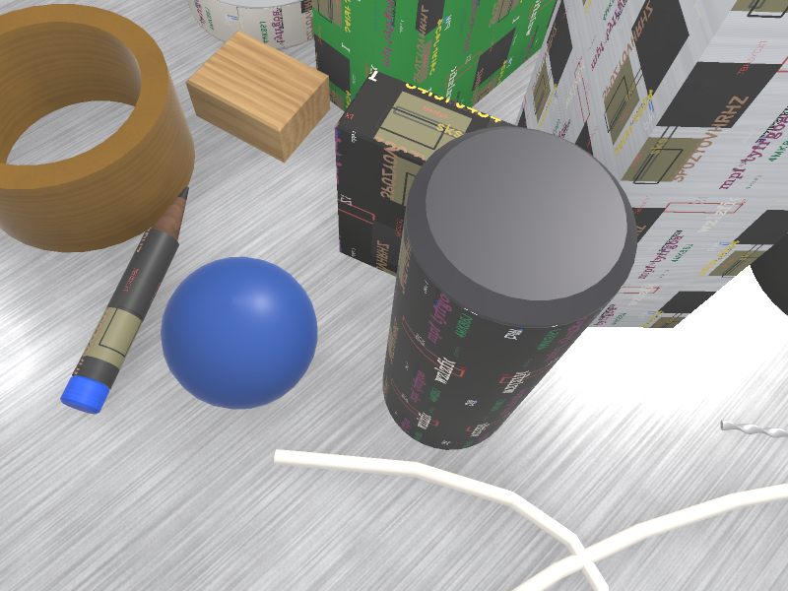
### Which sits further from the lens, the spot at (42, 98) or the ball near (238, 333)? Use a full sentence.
Depth comparison of the ball near (238, 333) and the spot at (42, 98): the farther is the spot at (42, 98).

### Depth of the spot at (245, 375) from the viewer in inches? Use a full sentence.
In camera coordinates, the spot at (245, 375) has a depth of 8.3 inches.

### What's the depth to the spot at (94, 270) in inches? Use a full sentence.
Relative to the camera, the spot at (94, 270) sits at a depth of 10.8 inches.

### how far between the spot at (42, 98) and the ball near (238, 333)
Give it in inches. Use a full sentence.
The actual distance between the spot at (42, 98) and the ball near (238, 333) is close to 7.2 inches.

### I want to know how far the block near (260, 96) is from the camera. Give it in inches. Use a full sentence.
The block near (260, 96) sits 11.4 inches from the camera.

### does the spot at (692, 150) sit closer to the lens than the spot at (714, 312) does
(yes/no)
Yes

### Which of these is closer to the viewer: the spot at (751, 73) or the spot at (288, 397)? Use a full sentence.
Between the spot at (751, 73) and the spot at (288, 397), the lens is nearest to the spot at (751, 73).

